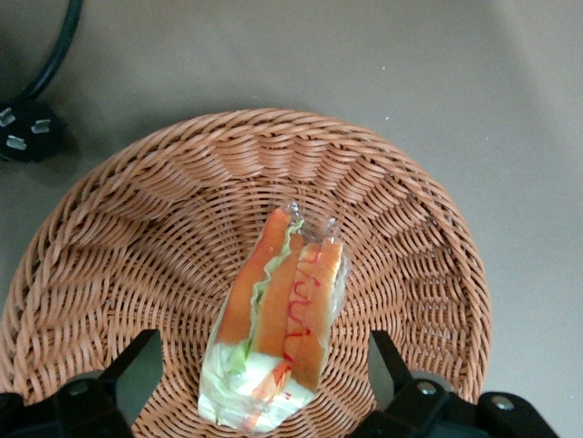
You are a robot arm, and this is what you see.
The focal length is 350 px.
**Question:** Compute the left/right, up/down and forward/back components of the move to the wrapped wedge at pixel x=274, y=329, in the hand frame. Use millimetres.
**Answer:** Right: 4mm, up: 7mm and back: 7mm.

